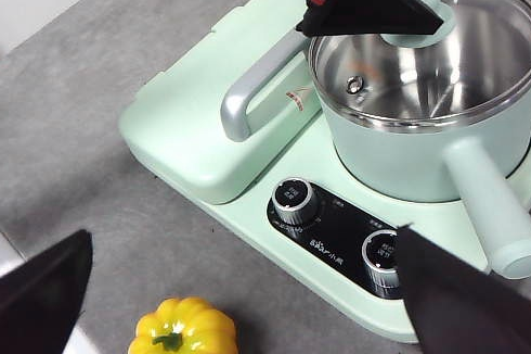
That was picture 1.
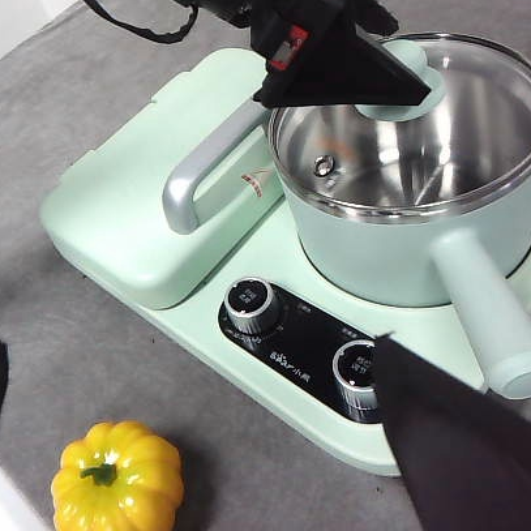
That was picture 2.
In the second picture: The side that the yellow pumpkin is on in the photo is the left.
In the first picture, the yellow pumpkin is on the left.
